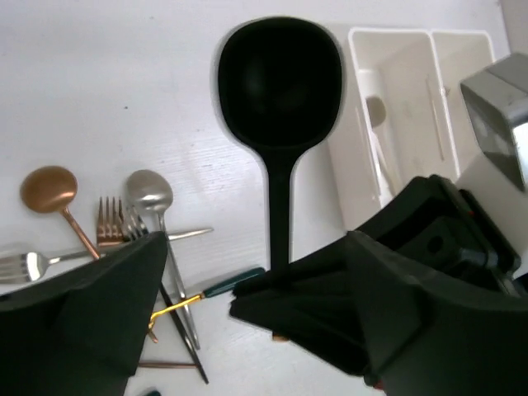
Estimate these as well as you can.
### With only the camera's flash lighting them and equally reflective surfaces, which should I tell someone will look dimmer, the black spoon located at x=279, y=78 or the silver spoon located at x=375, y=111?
the silver spoon

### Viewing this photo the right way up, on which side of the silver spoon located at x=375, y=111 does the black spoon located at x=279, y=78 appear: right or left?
left

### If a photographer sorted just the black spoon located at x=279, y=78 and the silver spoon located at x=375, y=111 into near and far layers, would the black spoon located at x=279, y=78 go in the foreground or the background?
the foreground

